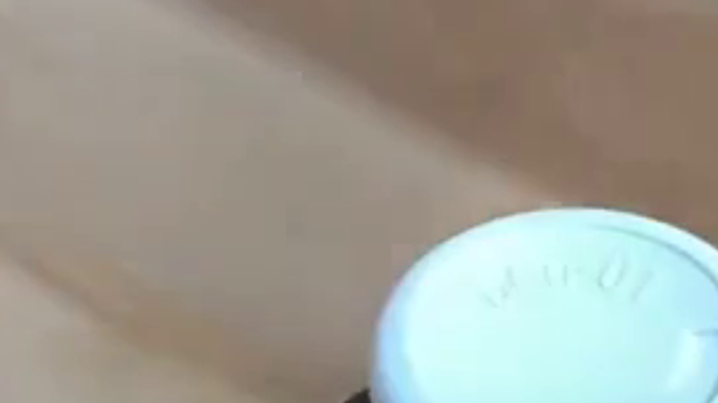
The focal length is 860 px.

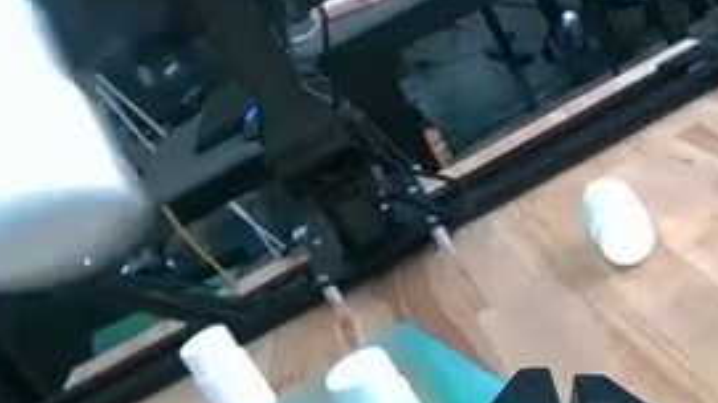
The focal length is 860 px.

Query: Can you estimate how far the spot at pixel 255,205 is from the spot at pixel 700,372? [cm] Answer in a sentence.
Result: In the real scene, the spot at pixel 700,372 and the spot at pixel 255,205 are separated by 94.8cm, point to point.
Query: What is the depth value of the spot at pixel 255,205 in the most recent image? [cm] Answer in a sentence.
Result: The camera's distance to the spot at pixel 255,205 in the most recent image comes out to 130.2cm.
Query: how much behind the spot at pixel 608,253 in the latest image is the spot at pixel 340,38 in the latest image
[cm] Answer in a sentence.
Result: The spot at pixel 340,38 in the latest image sits deeper in the scene than the spot at pixel 608,253 in the latest image, by 71.0cm.
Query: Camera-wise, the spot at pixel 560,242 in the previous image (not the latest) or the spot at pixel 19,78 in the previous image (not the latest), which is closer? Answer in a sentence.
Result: Looking at the spot at pixel 560,242 in the previous image (not the latest) and the spot at pixel 19,78 in the previous image (not the latest), the camera sits closer to the spot at pixel 560,242 in the previous image (not the latest).
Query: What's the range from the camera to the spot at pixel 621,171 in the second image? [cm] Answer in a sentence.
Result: The spot at pixel 621,171 in the second image is at a depth of 70.2cm.
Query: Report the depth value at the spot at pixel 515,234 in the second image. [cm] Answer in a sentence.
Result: Along the camera's viewing axis, the spot at pixel 515,234 in the second image is 69.5cm out.
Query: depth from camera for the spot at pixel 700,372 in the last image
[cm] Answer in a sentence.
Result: The image puts the spot at pixel 700,372 in the last image at a depth of 41.3cm.
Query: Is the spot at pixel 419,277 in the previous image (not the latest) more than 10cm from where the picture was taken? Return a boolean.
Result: false
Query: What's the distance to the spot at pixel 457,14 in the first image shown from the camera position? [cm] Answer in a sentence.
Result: Looking through the camera, the spot at pixel 457,14 in the first image shown is about 11.1cm away.
